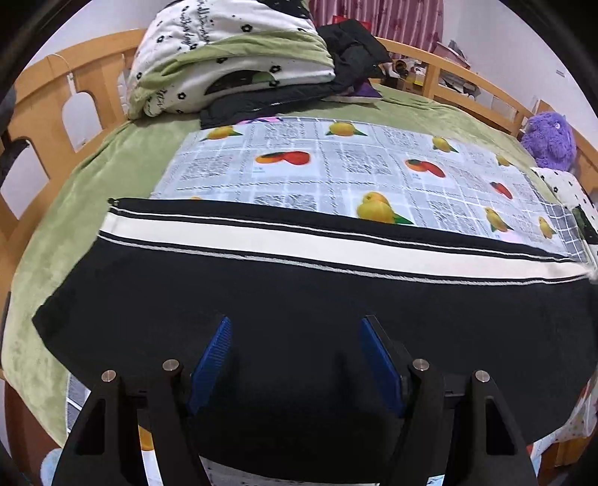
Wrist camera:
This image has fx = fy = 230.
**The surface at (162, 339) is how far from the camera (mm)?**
164 millimeters

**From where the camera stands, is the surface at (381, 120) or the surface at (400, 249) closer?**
the surface at (400, 249)

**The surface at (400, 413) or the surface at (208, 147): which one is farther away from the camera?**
the surface at (208, 147)

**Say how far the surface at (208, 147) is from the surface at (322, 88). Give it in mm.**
341 millimeters

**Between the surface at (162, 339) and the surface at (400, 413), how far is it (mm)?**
182 millimeters

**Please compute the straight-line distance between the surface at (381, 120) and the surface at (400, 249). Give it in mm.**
452 millimeters

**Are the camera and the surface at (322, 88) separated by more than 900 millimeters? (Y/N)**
N

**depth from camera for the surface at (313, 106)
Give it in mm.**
515 millimeters

